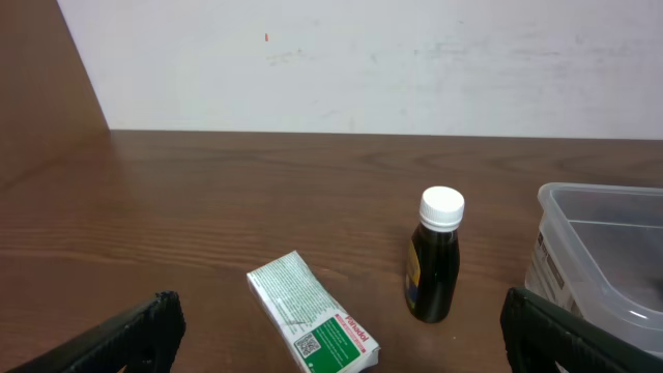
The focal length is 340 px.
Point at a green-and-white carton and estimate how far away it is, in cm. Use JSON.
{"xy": [333, 347], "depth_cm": 22.8}
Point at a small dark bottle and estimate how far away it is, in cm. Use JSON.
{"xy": [433, 255], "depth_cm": 24.2}
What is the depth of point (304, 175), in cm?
48.9
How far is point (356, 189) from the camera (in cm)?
45.4
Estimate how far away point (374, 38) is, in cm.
51.9
